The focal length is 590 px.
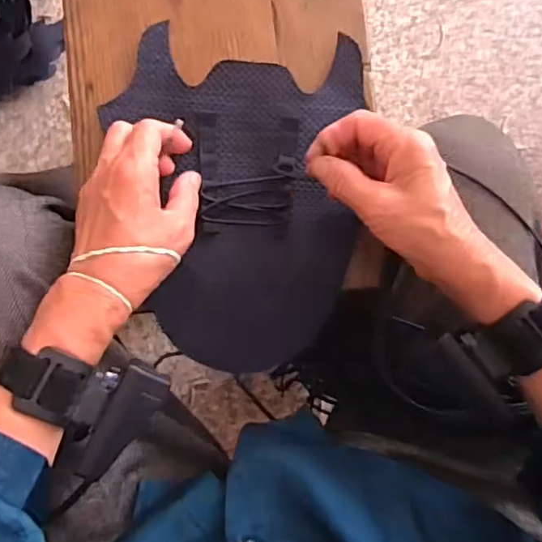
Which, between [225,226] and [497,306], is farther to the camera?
[225,226]

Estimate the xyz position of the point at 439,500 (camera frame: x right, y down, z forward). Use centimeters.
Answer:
(11.3, 15.2, 40.0)

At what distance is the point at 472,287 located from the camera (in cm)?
34.0

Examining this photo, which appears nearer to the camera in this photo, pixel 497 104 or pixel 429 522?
pixel 429 522

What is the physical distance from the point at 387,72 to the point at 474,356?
2.040 ft

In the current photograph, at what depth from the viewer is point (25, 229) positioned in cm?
38.4

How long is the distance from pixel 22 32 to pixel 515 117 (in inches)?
27.92

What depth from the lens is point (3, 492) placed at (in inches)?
12.17

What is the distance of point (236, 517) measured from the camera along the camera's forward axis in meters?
0.38

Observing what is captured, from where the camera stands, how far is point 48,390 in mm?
325

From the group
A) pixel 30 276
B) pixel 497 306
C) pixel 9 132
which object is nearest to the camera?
pixel 497 306

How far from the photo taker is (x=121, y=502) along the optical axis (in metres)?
0.42

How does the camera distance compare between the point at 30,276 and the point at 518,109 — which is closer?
the point at 30,276

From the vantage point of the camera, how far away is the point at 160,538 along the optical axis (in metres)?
0.39

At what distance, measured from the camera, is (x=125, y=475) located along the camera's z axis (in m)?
0.43

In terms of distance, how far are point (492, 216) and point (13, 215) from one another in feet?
1.07

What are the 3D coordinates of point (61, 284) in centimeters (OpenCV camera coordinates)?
(-12.5, 0.8, 35.7)

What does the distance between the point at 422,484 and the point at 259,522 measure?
11.4 cm

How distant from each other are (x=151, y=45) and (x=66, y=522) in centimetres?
33.8

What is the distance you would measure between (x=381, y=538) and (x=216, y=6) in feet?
1.27

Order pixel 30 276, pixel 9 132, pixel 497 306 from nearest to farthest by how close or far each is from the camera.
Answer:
1. pixel 497 306
2. pixel 30 276
3. pixel 9 132

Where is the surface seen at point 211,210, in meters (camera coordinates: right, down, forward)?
(-0.044, -0.045, 0.430)

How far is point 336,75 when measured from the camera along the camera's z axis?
1.428 ft
